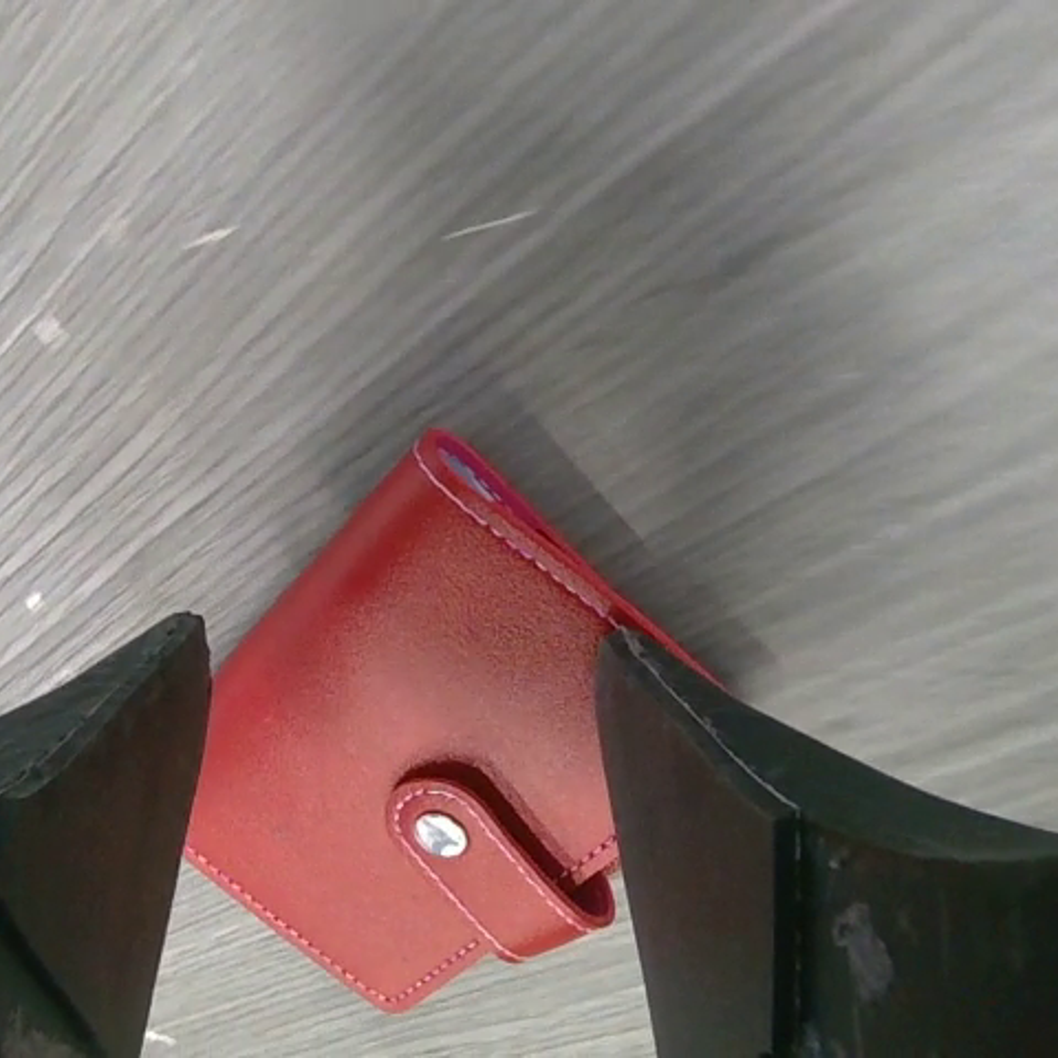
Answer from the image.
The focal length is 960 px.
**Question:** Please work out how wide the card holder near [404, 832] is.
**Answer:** Around 0.080 metres.

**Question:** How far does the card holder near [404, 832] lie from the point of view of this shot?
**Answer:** Around 0.169 metres.

